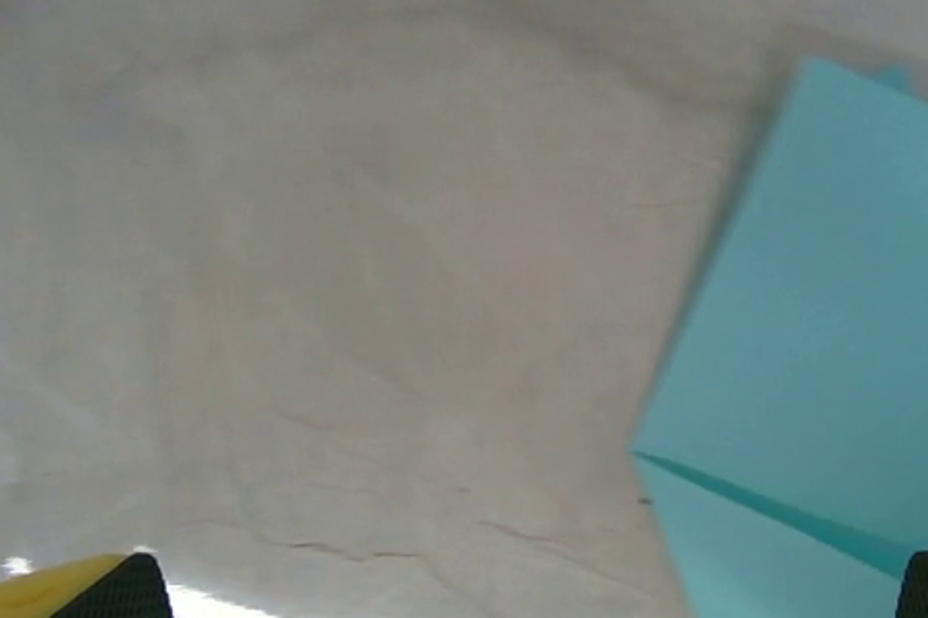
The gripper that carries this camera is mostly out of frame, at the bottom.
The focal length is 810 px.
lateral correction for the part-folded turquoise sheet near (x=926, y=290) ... right
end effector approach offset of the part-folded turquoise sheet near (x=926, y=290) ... 0.097 m
